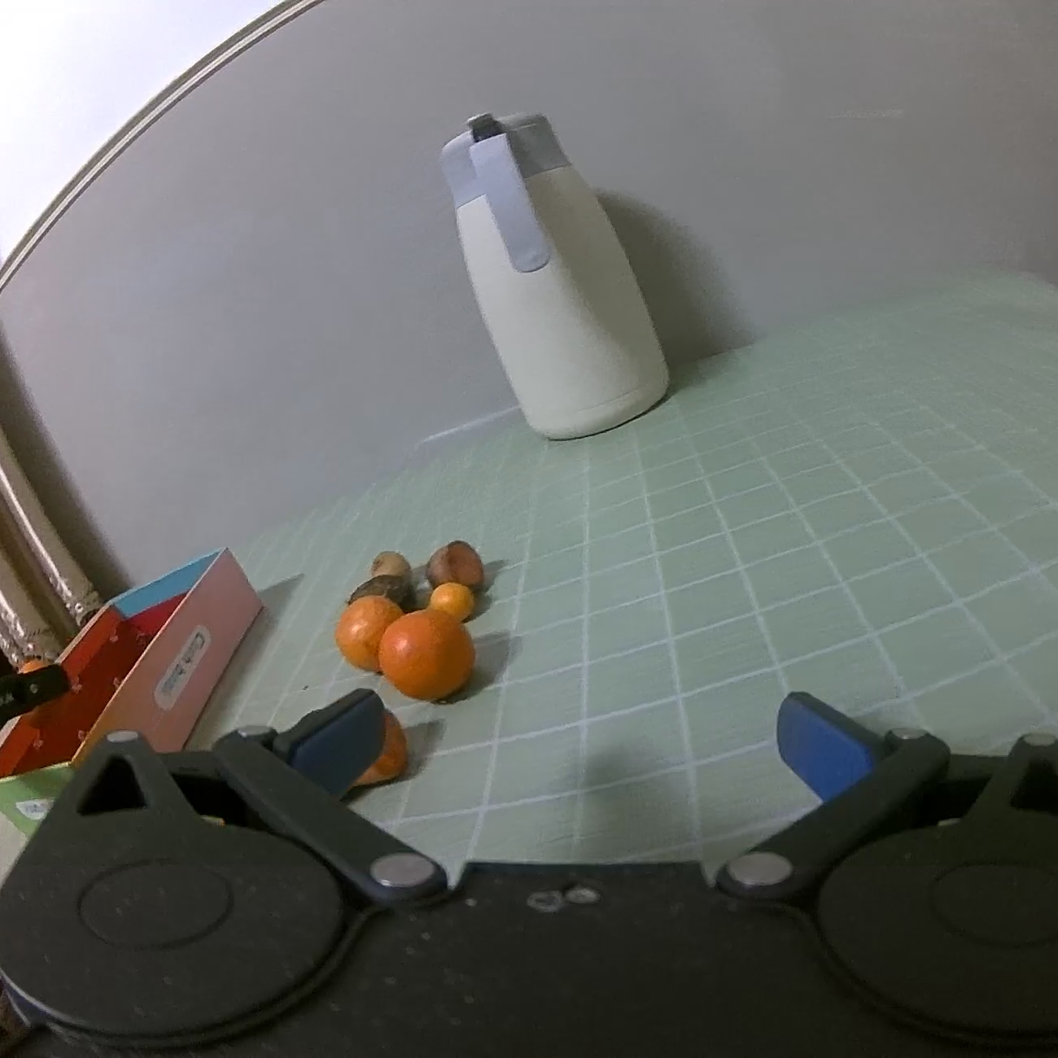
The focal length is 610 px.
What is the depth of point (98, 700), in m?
0.381
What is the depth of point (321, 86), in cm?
43.4
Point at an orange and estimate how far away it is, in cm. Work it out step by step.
Location: (428, 655)
Edges: (399, 618), (454, 692)
Apparent size = √((454 − 399)² + (692 − 618)²) = 92 px
Actual size ≈ 4.0 cm
Depth = focal length × actual size / apparent size = 610 × 4.0 / 92 = 26.5 cm
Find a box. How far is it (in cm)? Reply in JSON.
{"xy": [143, 666], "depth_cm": 29.1}
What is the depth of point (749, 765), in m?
0.177
